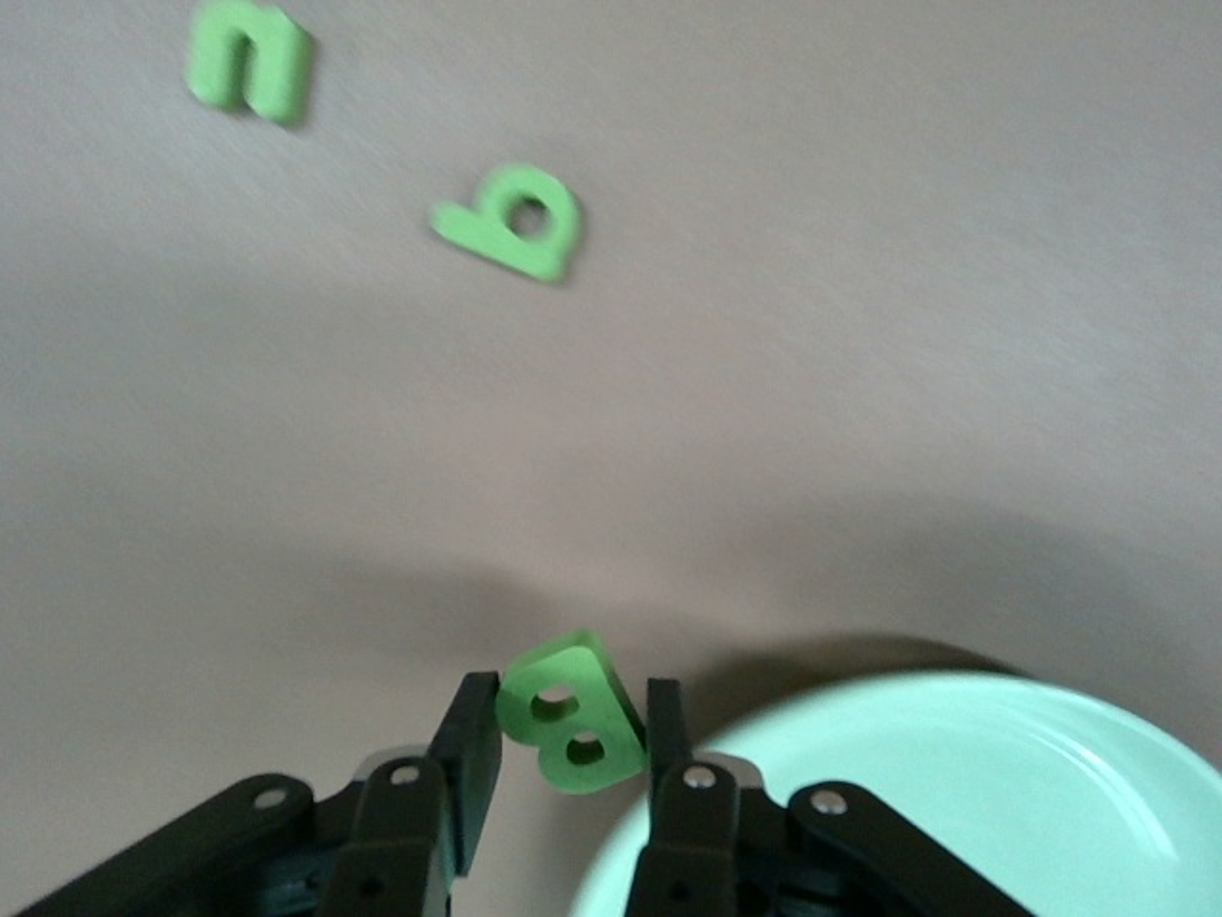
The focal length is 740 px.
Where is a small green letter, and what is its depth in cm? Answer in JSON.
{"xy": [482, 230], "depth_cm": 18.1}
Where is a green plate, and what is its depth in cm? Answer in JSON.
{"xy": [1072, 801], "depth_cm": 21.0}
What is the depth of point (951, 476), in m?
0.199
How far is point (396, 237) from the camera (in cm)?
19.0
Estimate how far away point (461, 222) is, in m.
0.181
